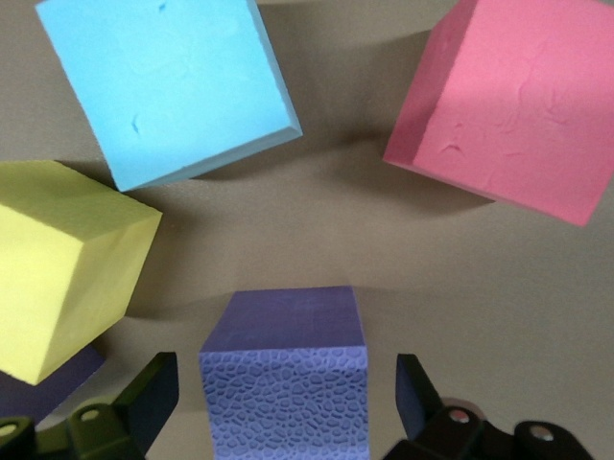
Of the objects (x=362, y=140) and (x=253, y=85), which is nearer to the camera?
(x=253, y=85)

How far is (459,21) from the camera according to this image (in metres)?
0.12

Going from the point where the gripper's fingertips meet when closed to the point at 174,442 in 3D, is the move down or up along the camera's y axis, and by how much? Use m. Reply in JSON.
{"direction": "down", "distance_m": 0.058}

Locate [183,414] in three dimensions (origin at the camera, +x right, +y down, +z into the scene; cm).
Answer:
(-7.1, 10.2, 20.7)

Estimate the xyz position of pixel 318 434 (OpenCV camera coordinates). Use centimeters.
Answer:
(0.3, 7.4, 13.7)

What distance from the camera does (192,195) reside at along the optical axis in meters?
0.18

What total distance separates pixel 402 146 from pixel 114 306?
0.489 feet

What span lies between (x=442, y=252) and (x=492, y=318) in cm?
4.4

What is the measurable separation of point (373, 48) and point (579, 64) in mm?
82

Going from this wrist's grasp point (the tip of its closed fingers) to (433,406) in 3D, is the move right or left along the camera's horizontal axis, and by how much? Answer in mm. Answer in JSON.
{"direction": "right", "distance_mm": 48}

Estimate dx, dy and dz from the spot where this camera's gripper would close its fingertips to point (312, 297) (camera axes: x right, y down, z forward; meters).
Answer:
(0.011, -0.032, 0.012)

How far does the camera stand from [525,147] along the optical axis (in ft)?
0.37

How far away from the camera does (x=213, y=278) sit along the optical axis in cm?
18.9

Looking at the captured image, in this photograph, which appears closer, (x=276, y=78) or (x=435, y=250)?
(x=276, y=78)

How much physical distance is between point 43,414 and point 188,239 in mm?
97

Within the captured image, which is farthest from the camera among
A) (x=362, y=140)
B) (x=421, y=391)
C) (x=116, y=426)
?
(x=362, y=140)

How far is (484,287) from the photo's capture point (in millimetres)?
184

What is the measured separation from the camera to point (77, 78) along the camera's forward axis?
11.3 cm

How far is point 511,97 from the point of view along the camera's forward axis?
0.361ft

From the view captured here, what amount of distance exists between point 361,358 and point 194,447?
0.14m

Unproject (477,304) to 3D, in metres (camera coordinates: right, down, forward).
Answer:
(0.084, 0.035, 0.186)

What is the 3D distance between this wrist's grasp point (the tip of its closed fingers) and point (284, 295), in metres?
0.04

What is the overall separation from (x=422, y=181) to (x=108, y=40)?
0.13 meters

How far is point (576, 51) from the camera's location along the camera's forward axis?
106mm

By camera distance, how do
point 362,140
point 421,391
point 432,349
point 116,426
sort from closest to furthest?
point 116,426 → point 421,391 → point 362,140 → point 432,349

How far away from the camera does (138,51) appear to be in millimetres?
111

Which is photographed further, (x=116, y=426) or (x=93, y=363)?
(x=93, y=363)
